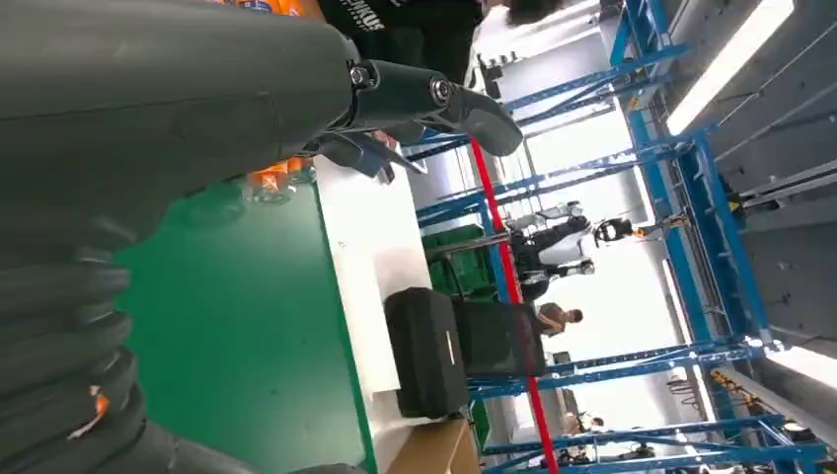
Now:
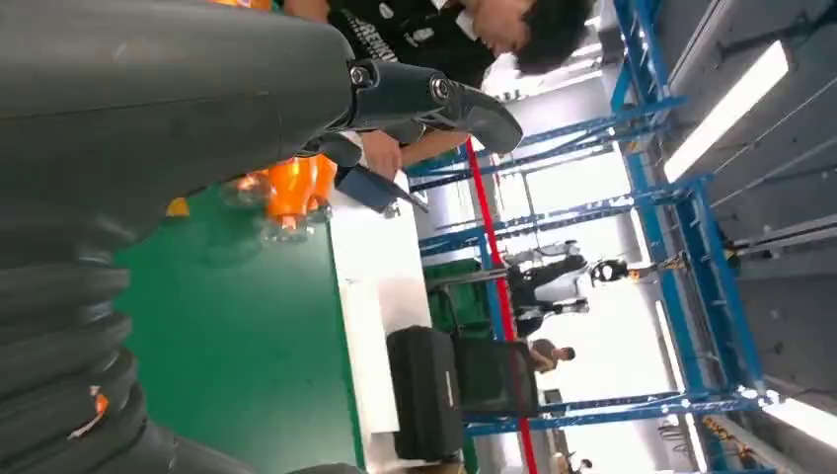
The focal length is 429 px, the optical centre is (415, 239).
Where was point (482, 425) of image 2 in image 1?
[491, 387]
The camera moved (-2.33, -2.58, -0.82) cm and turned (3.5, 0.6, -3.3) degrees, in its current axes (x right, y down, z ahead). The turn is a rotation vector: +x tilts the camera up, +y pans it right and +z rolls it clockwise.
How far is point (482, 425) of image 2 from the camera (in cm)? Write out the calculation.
Match in image 1: (491, 387)
Lens distortion: small
With the camera's turn undone = (491, 387) rotated by (-3.5, -0.6, 3.3) degrees = (479, 421)
Parallax in y = 421 - 425 = -4 px, too small to triangulate
Estimated depth ≈ 253.0 cm
